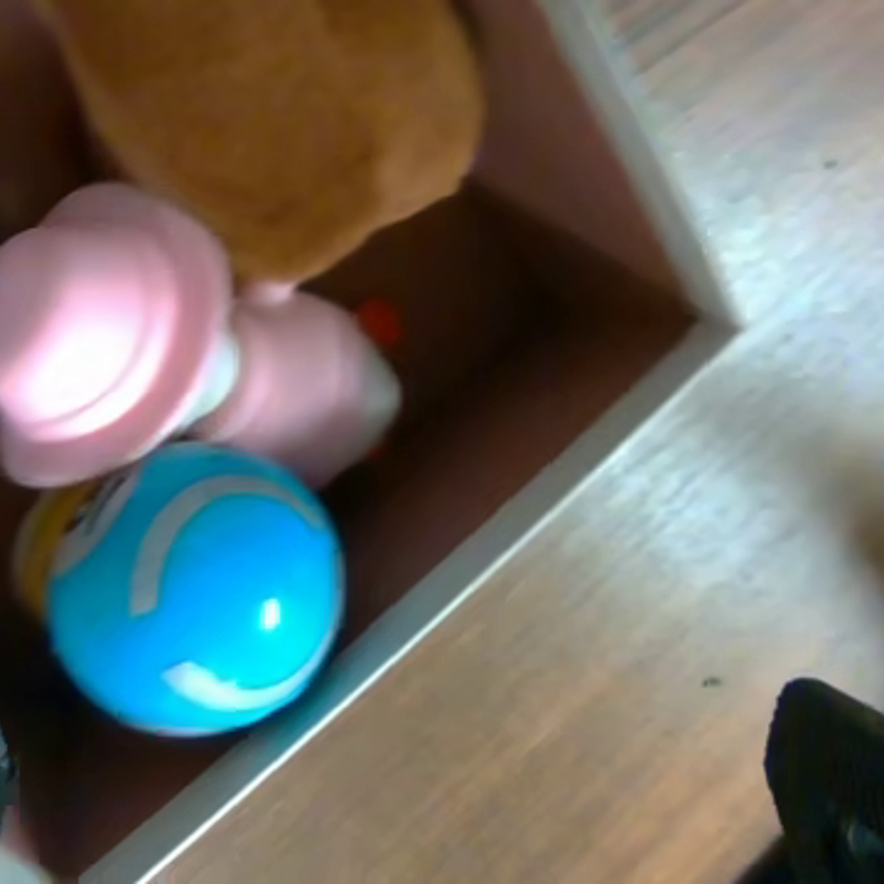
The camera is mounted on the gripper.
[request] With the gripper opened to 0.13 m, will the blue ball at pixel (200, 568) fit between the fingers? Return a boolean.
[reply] true
